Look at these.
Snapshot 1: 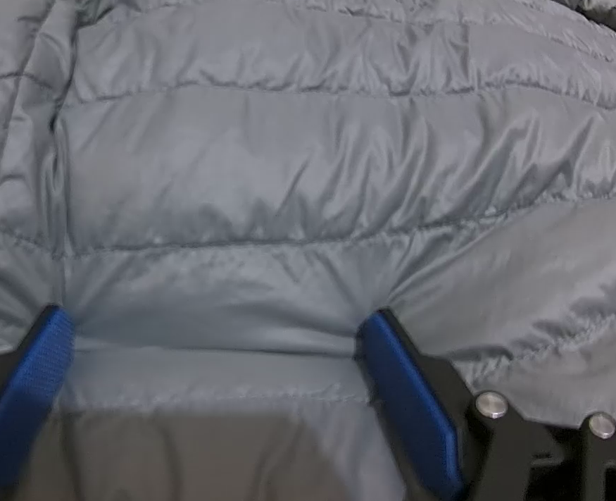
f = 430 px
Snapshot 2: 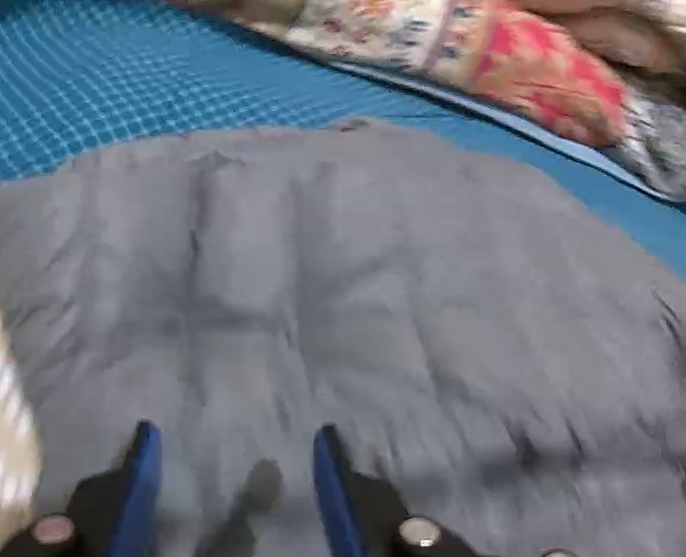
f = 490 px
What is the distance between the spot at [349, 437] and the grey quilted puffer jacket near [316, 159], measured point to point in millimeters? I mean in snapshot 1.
69 millimetres
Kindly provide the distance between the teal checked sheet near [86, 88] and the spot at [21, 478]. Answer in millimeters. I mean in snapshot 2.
289 millimetres
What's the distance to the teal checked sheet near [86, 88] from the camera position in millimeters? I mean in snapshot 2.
311 millimetres
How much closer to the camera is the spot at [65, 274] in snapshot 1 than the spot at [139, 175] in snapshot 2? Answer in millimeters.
103 millimetres
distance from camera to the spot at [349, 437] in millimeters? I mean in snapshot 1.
90 millimetres
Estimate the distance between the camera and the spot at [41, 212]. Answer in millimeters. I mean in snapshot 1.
89 millimetres
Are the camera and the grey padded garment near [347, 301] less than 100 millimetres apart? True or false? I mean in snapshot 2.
false
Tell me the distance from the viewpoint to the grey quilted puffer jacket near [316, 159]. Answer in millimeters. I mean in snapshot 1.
112 millimetres
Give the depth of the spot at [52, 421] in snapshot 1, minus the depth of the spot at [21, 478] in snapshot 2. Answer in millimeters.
-67 millimetres
